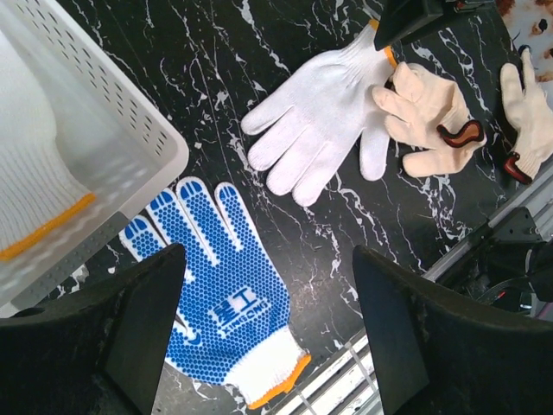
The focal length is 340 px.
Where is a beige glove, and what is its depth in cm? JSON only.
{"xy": [425, 104], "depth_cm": 41.9}
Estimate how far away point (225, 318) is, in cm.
31.1
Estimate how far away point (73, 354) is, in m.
0.067
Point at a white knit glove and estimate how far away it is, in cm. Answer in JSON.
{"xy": [41, 198], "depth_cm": 25.2}
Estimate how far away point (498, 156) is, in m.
0.471
